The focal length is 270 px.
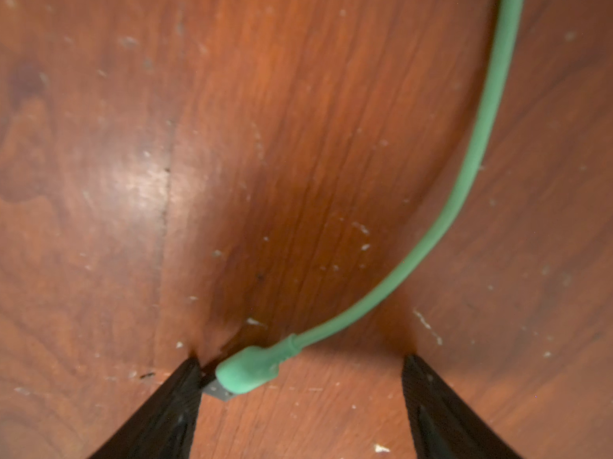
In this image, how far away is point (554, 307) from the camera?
0.086m

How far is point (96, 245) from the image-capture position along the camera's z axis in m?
0.073

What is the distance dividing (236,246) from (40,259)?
0.188 feet

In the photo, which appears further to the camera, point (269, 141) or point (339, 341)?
point (339, 341)

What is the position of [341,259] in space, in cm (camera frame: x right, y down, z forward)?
(1.0, 0.8, 7.6)

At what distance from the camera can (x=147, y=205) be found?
6.8cm

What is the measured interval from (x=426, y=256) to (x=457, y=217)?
0.013 m

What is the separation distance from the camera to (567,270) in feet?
0.260

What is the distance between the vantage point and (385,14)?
5.1 cm

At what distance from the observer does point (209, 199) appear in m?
0.068

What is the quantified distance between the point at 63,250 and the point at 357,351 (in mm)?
95

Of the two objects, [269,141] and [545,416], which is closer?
[269,141]

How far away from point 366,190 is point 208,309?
0.194 ft

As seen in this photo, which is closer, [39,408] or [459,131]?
[459,131]

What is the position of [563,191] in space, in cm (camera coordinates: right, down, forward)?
(6.4, -0.9, 6.8)

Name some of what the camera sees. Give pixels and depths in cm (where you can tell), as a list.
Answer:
- green plug [249,373]: 9.2 cm
- green cable [482,126]

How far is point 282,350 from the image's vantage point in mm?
91

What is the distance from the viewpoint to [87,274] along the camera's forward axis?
77 millimetres
